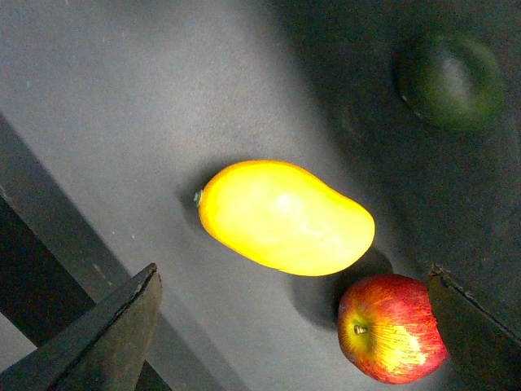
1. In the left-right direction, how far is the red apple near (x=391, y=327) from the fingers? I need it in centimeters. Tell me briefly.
Measured left/right from the fingertips, the red apple near (x=391, y=327) sits 7.1 cm to the right.
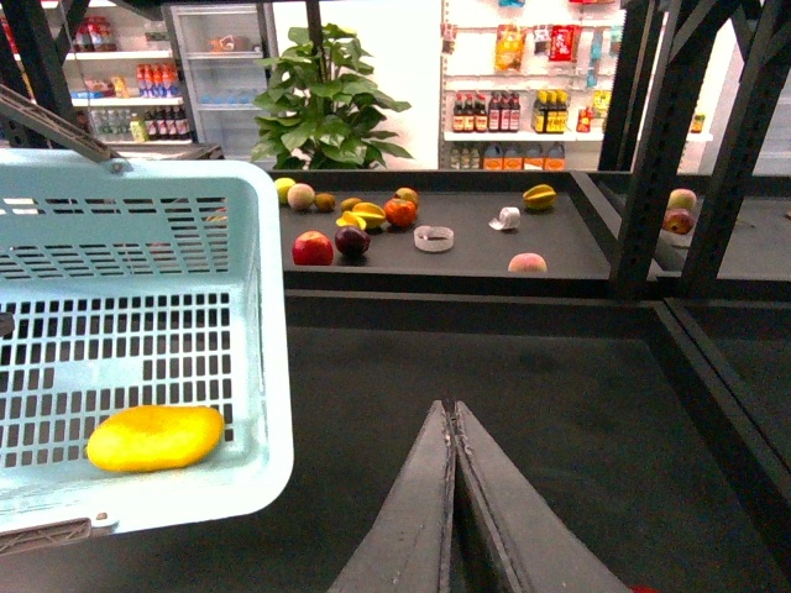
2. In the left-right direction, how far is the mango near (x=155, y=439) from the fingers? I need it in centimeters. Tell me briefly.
Measured left/right from the fingertips, the mango near (x=155, y=439) sits 23.1 cm to the left.
